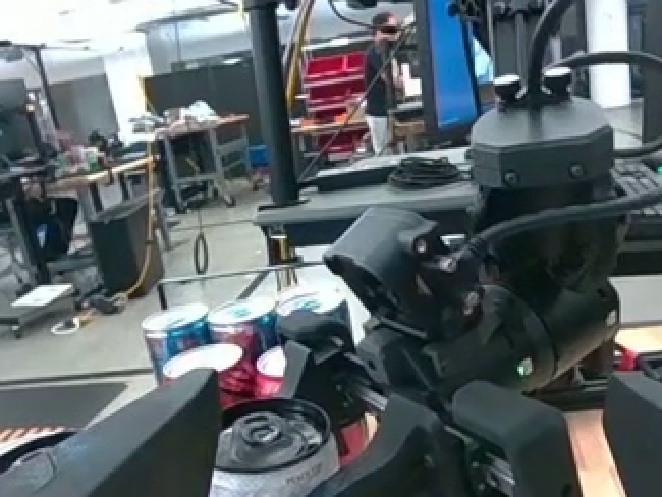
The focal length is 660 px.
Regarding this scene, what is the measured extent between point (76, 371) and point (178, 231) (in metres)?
2.553

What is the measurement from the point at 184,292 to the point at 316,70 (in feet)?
9.287

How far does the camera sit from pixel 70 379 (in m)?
3.254

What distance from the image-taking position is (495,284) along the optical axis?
0.307 meters

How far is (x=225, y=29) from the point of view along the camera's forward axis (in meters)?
5.943

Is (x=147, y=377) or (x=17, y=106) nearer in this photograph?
(x=147, y=377)

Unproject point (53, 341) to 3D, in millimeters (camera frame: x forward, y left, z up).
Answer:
(3845, 1601, -541)

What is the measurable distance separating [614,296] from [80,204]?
4.837 metres

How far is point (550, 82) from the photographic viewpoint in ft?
0.990

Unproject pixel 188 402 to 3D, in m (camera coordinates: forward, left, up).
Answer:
(0.091, 0.020, -0.021)

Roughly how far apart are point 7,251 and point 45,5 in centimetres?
212.5

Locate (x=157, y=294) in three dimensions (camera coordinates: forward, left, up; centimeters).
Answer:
(442.2, 114.7, -31.0)

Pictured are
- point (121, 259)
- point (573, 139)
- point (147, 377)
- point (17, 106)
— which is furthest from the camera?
point (121, 259)

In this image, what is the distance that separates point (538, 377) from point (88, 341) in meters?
3.780

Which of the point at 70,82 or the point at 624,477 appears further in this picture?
the point at 70,82

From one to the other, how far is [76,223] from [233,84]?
193.5cm

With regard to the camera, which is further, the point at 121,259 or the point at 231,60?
the point at 231,60

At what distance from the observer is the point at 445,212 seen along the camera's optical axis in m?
0.983

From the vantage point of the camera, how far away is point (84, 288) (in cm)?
452.8

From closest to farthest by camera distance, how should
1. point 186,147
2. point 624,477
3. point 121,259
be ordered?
point 624,477
point 121,259
point 186,147

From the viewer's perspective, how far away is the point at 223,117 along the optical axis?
20.257 ft

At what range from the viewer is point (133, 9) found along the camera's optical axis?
5.741 meters

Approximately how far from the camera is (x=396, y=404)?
0.248 m
